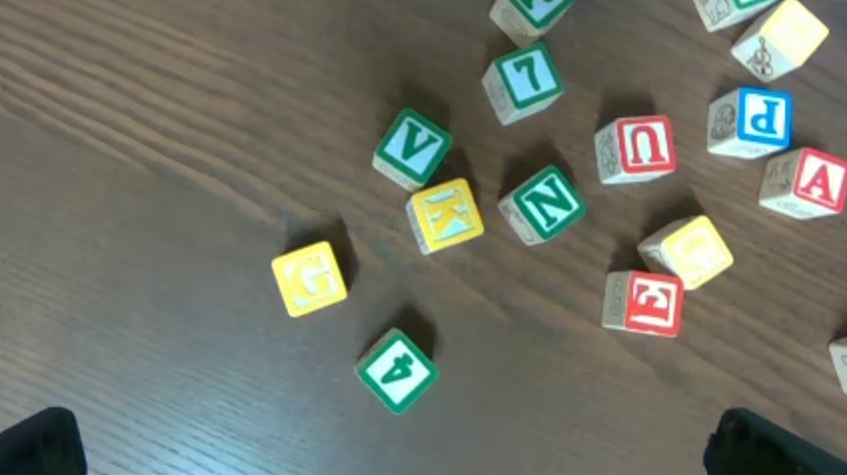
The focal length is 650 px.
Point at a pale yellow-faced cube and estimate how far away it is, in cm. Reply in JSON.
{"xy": [686, 250], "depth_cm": 33.5}
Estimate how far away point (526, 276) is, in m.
0.36
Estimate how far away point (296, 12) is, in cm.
36.6
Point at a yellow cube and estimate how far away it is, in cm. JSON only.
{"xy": [308, 274], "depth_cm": 31.9}
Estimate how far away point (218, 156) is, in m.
0.35
